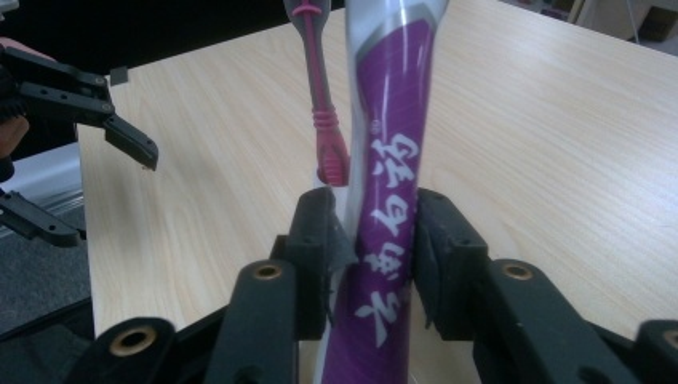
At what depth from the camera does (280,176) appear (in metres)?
0.291

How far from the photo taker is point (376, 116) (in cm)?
8.3

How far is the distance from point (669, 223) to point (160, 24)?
61.7cm

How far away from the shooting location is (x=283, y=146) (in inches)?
12.54

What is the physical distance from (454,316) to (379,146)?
0.041 metres

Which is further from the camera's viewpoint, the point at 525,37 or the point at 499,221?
the point at 525,37

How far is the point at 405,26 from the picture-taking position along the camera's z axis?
0.081 metres

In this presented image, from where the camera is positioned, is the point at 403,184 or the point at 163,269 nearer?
the point at 403,184

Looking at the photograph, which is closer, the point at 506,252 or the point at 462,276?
the point at 462,276

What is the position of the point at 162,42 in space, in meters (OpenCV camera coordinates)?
(-0.265, -0.225, 0.520)

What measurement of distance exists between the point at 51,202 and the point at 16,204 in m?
1.214

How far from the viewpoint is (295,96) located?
14.80 inches

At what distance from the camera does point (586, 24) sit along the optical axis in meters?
1.328

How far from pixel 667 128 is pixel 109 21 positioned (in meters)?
0.658

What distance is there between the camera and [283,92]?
0.384 m

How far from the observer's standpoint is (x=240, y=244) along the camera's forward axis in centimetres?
24.5

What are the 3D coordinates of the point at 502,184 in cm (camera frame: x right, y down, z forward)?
(12.7, -0.5, 26.8)

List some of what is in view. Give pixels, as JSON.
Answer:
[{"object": "pink toothbrush", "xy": [323, 120]}]
